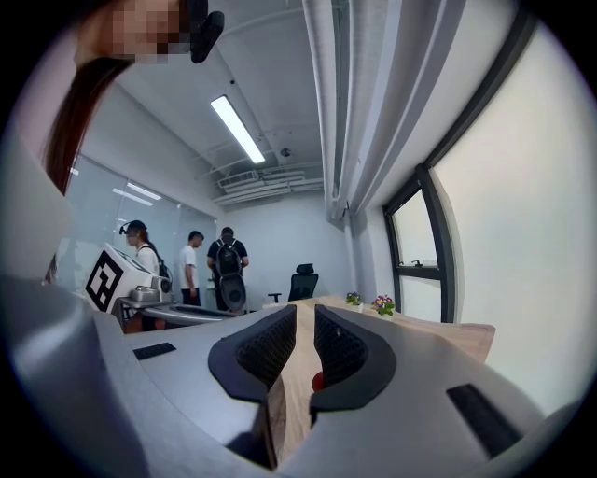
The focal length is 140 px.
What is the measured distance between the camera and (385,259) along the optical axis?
1.718 metres

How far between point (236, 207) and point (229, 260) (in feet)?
7.399

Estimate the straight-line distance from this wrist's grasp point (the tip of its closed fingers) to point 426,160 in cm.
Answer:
141.5

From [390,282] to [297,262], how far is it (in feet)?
6.271

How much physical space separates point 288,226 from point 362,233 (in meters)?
1.680

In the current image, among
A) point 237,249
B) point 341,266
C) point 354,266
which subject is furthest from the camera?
point 341,266

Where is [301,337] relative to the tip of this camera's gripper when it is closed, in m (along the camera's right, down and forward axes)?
(-0.007, 0.433, 0.498)

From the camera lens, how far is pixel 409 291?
1.374 m

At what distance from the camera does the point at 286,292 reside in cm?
296.5

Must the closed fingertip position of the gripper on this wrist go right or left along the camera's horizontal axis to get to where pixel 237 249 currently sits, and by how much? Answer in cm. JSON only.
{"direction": "left", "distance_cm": 100.8}

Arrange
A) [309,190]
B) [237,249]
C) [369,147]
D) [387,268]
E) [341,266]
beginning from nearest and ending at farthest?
[369,147]
[387,268]
[237,249]
[341,266]
[309,190]

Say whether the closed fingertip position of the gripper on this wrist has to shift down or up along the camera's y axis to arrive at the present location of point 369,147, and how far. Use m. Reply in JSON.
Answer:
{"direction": "up", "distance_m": 0.862}

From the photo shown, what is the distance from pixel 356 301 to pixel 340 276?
6.960 ft

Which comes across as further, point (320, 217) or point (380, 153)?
point (320, 217)

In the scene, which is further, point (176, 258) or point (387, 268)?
point (176, 258)

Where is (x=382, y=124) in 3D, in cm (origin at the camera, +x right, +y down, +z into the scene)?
(59.2, -85.6, 81.6)

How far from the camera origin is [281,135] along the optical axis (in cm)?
222.8

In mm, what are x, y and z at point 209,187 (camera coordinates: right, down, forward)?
(-2377, -1264, 3030)

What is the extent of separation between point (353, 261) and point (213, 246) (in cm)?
230.3

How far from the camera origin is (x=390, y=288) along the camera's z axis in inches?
64.46

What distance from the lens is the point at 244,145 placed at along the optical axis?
69.58 inches

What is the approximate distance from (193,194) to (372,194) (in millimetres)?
3422

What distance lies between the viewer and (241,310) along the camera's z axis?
184.9cm

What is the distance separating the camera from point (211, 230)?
3223mm

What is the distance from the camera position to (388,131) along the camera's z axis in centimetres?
84.6

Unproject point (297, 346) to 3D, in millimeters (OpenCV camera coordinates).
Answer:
(-32, 469, 519)
